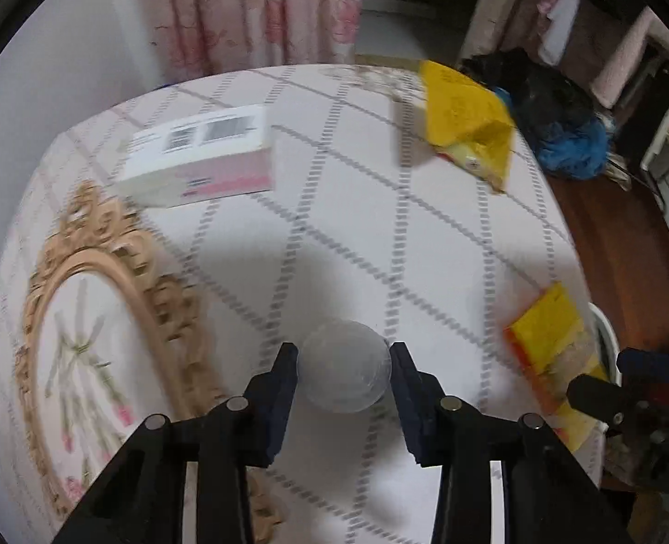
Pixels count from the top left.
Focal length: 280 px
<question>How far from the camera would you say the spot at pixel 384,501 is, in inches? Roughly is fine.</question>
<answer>approximately 4 inches</answer>
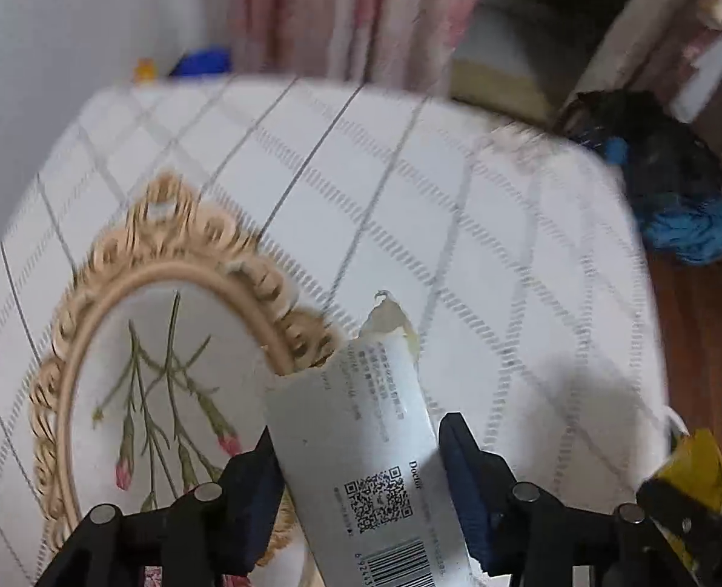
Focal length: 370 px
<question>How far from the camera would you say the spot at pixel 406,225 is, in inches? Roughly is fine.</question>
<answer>approximately 10 inches</answer>
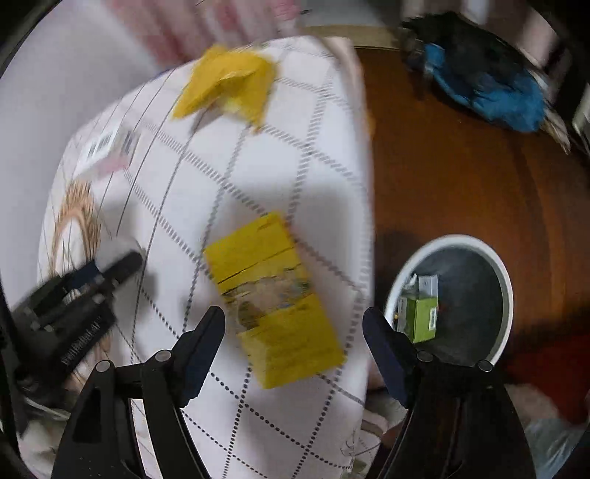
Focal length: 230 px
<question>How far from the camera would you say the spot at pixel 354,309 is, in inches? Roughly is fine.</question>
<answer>approximately 5 inches</answer>
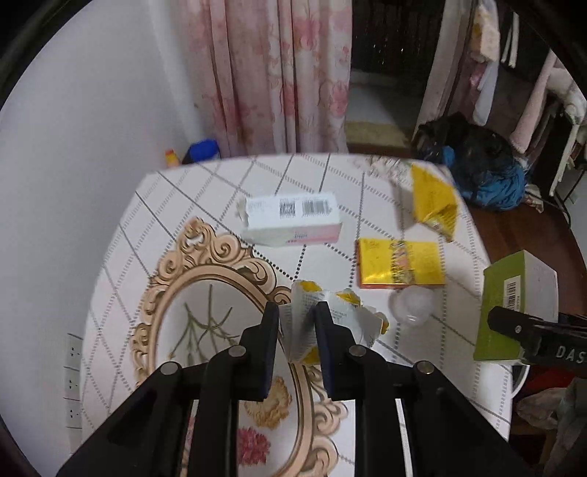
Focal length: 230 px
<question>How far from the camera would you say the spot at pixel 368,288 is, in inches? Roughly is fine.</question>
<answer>approximately 9 inches</answer>
